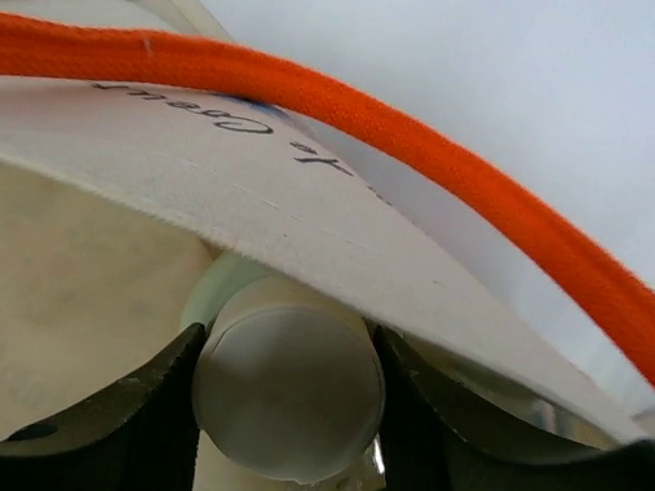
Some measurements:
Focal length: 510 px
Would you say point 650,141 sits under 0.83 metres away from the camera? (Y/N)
Y
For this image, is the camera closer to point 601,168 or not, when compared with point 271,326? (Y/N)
N
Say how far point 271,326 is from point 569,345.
Around 0.292 metres
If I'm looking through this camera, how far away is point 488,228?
Around 0.330 metres
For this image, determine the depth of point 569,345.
Around 0.344 metres
